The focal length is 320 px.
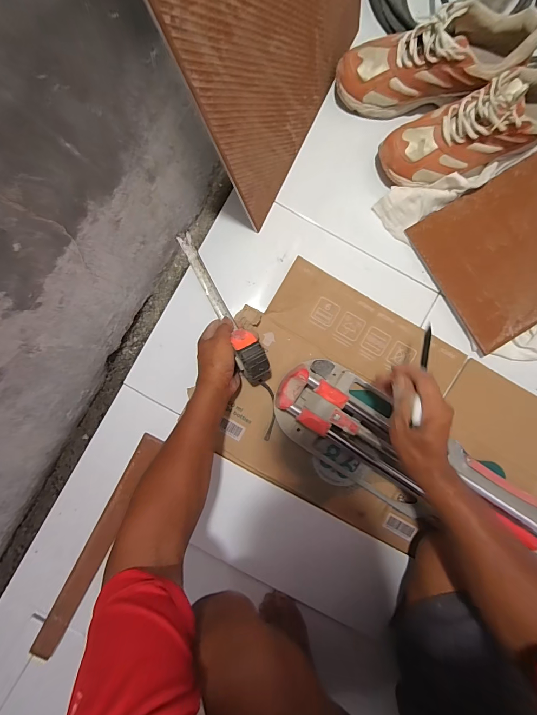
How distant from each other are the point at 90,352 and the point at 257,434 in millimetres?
292

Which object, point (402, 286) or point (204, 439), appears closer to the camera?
point (204, 439)

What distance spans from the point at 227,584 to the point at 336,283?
0.531m

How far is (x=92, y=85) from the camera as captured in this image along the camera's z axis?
0.267 m

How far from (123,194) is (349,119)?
1.409 ft

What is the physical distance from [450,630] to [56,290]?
636mm

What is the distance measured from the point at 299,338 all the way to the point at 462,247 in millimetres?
310

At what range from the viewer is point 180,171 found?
455mm

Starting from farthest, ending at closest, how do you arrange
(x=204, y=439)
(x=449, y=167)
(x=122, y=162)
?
1. (x=449, y=167)
2. (x=204, y=439)
3. (x=122, y=162)

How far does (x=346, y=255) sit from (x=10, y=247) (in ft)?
1.571

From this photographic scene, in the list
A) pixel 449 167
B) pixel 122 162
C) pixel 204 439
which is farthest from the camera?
pixel 449 167

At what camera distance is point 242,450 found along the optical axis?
545 mm

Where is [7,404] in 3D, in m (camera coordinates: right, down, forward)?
(-0.302, 0.055, 0.372)

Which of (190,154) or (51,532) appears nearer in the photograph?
(190,154)

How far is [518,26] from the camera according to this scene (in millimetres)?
458

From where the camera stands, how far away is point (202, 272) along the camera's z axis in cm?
51.5

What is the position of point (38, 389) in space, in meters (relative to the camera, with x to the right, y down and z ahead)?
(-0.292, 0.040, 0.410)

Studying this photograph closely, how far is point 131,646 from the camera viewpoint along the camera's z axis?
24.4 cm

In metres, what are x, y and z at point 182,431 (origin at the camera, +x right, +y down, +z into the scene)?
(-0.111, 0.095, 0.413)

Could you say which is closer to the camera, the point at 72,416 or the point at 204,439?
the point at 204,439

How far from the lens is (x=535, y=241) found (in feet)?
1.805

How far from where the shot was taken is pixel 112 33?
10.34 inches

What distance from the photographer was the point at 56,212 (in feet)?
0.973
